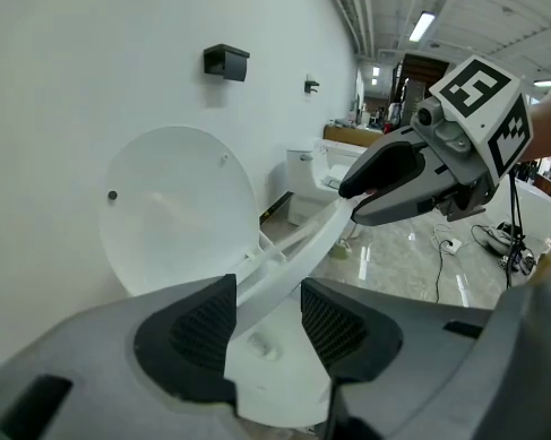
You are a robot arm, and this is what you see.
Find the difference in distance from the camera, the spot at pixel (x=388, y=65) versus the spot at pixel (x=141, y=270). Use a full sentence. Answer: Relative to the spot at pixel (x=141, y=270), the spot at pixel (x=388, y=65) is further back by 3.16 m.
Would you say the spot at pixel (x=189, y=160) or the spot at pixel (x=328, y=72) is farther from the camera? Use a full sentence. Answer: Looking at the spot at pixel (x=189, y=160) and the spot at pixel (x=328, y=72), the one further back is the spot at pixel (x=328, y=72).
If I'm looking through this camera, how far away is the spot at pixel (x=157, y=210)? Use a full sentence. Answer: From the look of it, the spot at pixel (x=157, y=210) is 0.30 m from the camera.
